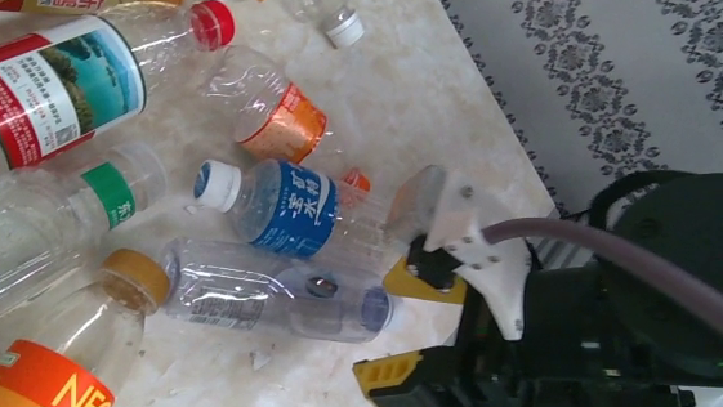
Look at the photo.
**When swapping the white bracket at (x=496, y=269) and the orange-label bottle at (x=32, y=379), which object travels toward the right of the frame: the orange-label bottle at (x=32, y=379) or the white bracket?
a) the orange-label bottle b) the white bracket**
a) the orange-label bottle

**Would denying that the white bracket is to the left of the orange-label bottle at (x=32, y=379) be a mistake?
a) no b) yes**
a) no

